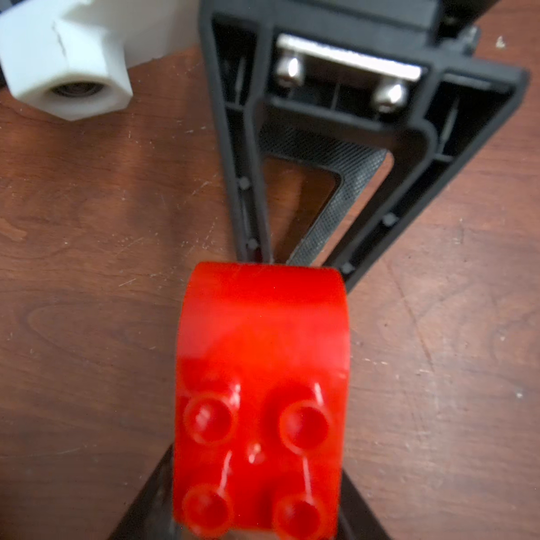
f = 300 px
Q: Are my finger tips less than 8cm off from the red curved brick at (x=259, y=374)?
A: yep
